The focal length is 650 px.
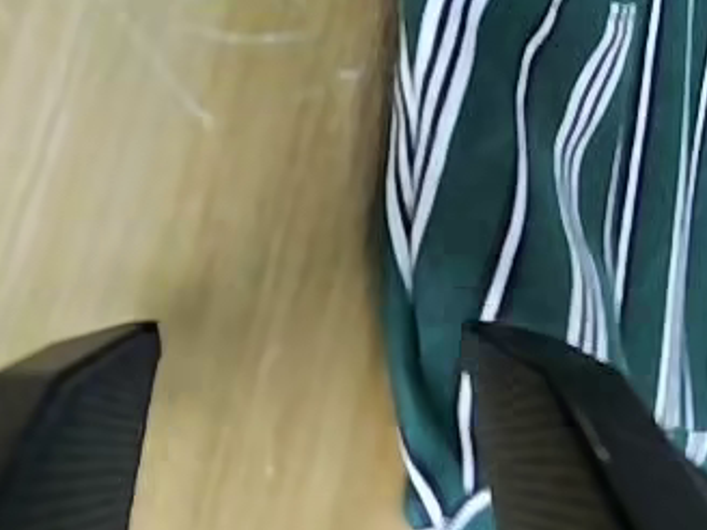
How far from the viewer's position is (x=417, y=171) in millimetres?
133

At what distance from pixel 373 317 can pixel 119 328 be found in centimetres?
6.7

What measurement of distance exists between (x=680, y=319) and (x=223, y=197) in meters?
0.12

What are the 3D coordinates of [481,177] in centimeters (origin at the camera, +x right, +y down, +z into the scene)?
(2.5, -1.7, 13.6)

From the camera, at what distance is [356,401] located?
0.456ft

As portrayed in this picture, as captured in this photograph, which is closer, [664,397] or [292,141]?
[292,141]

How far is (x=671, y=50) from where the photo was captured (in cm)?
17.0

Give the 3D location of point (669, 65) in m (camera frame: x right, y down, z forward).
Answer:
(0.073, -0.046, 0.170)

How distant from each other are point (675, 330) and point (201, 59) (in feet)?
0.44

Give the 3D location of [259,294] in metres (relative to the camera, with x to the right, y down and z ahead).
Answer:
(-0.018, 0.006, 0.124)

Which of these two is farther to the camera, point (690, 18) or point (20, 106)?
point (690, 18)

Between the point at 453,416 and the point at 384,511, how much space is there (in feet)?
0.09

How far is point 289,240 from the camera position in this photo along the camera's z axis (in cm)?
12.8

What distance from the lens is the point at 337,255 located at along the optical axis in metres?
0.13

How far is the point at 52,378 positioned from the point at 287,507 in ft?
0.25

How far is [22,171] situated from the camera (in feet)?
0.32

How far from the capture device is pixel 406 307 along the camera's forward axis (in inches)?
5.32

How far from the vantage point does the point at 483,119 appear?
136mm

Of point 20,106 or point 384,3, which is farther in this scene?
point 384,3

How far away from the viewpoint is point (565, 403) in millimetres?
73

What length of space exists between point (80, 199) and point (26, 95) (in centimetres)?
1.8
